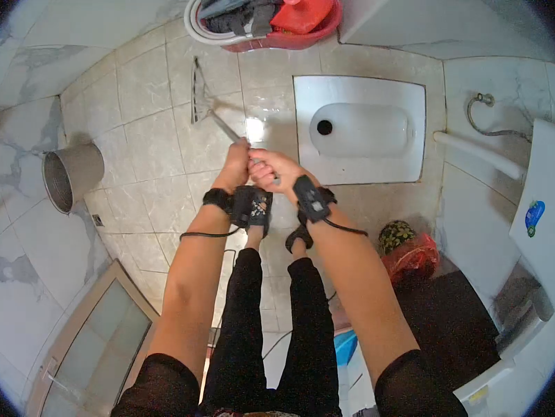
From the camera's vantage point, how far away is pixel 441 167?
0.759 metres

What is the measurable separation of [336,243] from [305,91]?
0.624 meters

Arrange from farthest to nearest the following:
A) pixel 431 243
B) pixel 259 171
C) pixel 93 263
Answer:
pixel 93 263 > pixel 431 243 > pixel 259 171

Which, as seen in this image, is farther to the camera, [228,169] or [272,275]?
[272,275]

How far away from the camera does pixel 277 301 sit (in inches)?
46.28

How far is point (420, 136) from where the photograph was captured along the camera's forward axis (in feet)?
2.394

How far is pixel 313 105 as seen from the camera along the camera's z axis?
734 millimetres

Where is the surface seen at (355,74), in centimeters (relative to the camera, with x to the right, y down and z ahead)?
(29.8, -50.2, 65.3)

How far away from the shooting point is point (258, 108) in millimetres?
729

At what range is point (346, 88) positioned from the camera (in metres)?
0.691

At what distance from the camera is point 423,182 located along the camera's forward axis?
0.805 m

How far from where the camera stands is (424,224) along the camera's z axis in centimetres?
87.5

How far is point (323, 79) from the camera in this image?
0.679 meters

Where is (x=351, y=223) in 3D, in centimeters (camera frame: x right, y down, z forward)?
(33.3, 6.7, 92.2)

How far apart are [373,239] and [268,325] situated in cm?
94.3

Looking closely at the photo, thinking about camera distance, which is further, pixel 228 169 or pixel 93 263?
pixel 93 263

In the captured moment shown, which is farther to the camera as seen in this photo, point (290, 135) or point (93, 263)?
point (93, 263)

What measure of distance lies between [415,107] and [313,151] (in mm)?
494

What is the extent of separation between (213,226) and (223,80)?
60.4 centimetres

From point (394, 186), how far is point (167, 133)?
1.000 meters

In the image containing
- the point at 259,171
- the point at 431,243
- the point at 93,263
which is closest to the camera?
the point at 259,171

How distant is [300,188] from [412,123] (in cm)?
73.8

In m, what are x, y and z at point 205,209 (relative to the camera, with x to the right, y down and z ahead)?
(-0.126, 0.002, 0.362)
